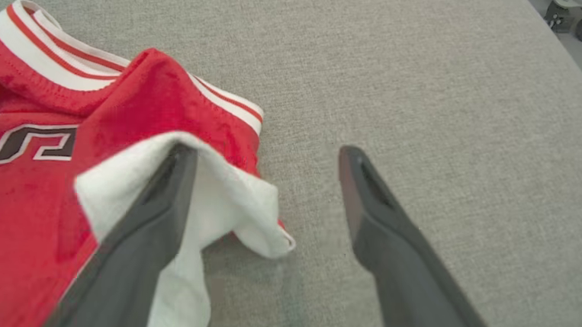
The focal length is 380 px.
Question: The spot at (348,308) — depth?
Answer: About 18.0 centimeters from the camera.

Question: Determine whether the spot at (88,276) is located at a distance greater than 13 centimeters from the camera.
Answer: no

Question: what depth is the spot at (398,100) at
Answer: 22.8 centimeters or so.

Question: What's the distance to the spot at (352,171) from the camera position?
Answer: Estimated at 9.6 centimeters.

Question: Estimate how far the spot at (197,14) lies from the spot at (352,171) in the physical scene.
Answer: 19.0 centimeters or so.

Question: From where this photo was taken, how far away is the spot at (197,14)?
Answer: Roughly 23.7 centimeters from the viewpoint.

